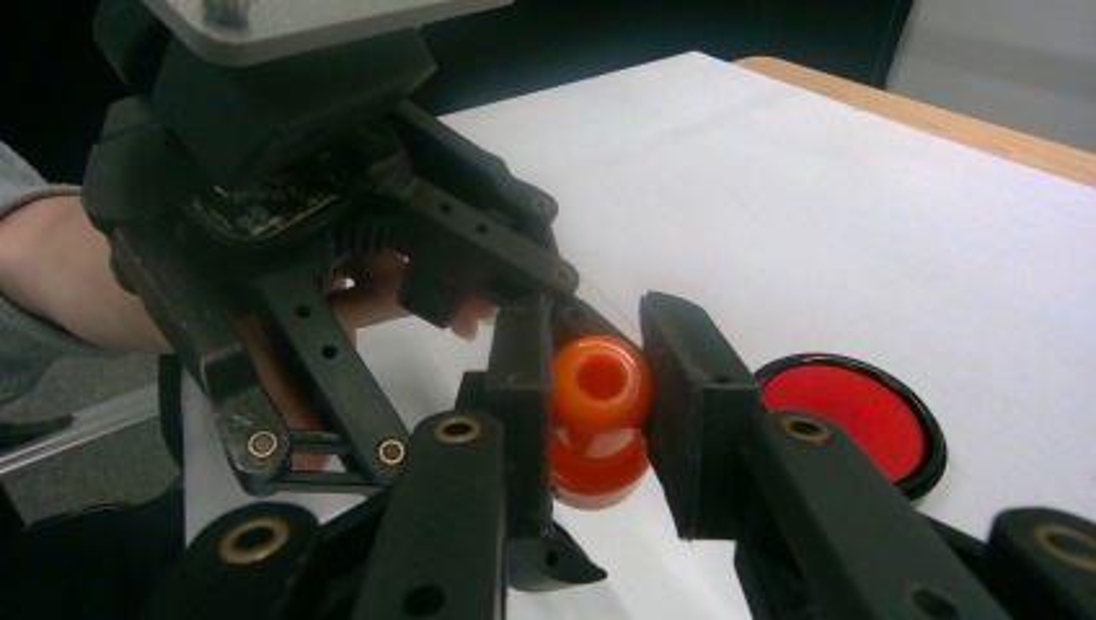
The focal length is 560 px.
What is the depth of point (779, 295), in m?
0.279
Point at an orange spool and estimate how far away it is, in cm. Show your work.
Pixel: (603, 391)
Edge pixels: (599, 508), (604, 337)
Size in the image = sqrt((604 - 599)**2 + (508 - 337)**2) = 171 px
Actual size ~ 3.0 cm
Depth = focal length * actual size / size in the image = 560 * 3.0 / 171 = 9.8 cm
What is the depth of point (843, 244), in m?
0.309
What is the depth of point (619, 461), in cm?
9.6
